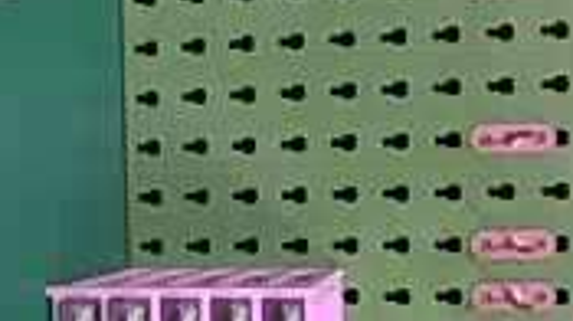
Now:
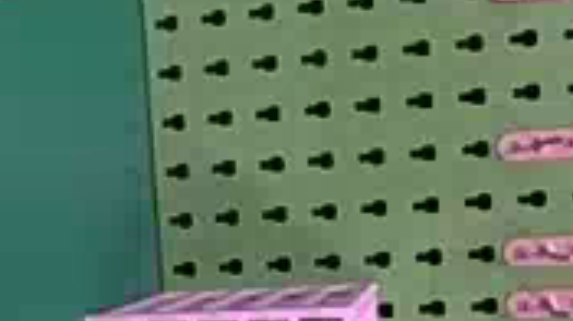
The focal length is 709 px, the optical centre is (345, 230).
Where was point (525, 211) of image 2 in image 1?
[493, 203]
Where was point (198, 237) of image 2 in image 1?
[166, 214]
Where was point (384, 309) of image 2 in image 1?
[350, 295]
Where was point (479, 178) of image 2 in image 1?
[450, 169]
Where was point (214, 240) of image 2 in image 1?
[182, 219]
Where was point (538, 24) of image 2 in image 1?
[515, 18]
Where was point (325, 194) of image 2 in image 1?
[296, 178]
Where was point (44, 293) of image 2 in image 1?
[4, 260]
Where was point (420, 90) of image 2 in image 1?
[395, 78]
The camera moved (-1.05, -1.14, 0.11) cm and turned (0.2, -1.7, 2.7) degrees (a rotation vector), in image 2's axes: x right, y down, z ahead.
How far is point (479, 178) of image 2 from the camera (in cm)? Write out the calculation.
Match in image 1: (450, 169)
Lens distortion: small
Without the rotation = (450, 169) rotated by (-0.2, 1.7, -2.7) degrees = (469, 166)
Shift in y = 166 - 178 = -12 px
Pixels from centre = 166 - 230 = -64 px
Depth = (focal length * move down - pixels from centre * move ahead) / shift = (709 * (-1.14) - (-64) * 0.11) / (-12) = (-808.26 - (-7.04)) / (-12) = -801.22 / (-12) = 66.8 cm
